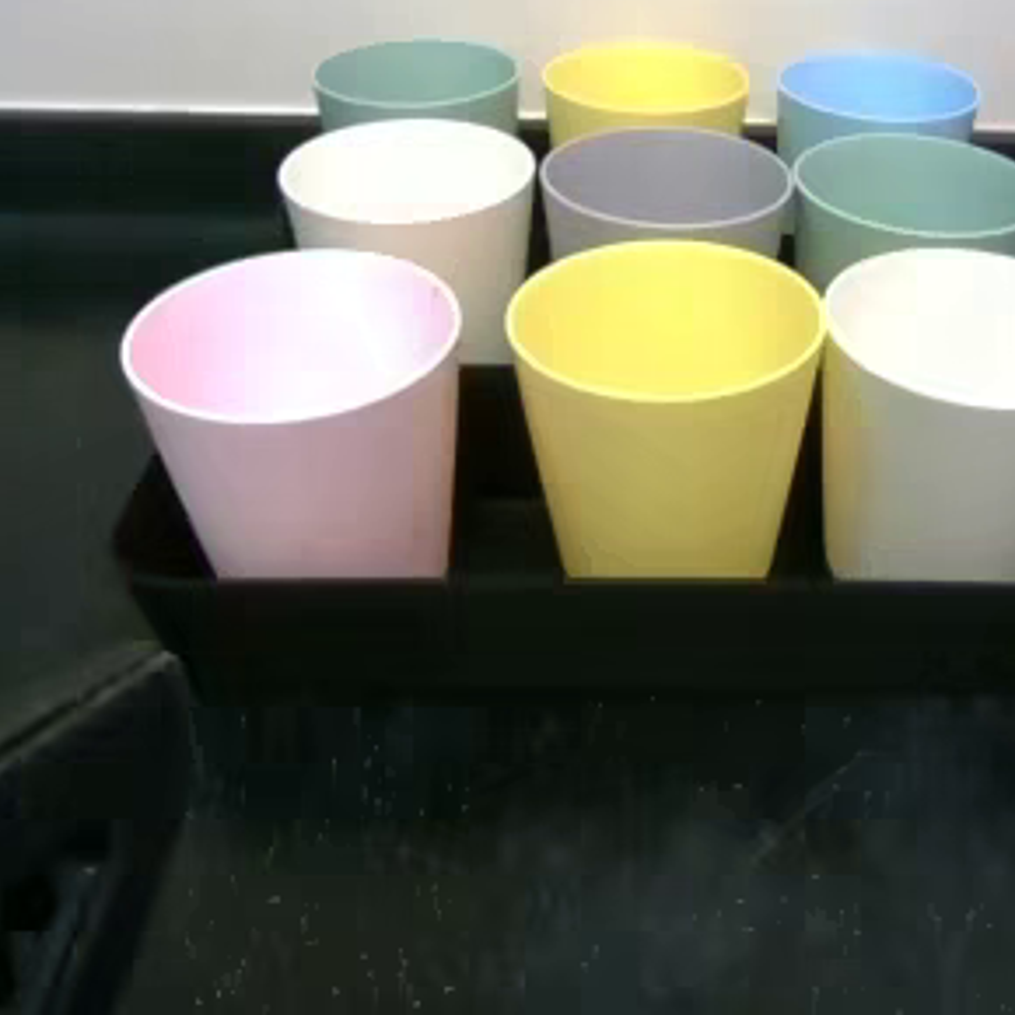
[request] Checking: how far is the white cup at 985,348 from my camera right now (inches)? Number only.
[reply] 12.2
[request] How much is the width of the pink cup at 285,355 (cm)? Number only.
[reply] 6.6
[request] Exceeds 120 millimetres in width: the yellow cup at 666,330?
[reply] no
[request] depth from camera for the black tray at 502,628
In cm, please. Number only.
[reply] 27.4
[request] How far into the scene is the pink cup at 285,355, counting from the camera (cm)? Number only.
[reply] 29.6
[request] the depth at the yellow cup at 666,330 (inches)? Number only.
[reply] 12.1
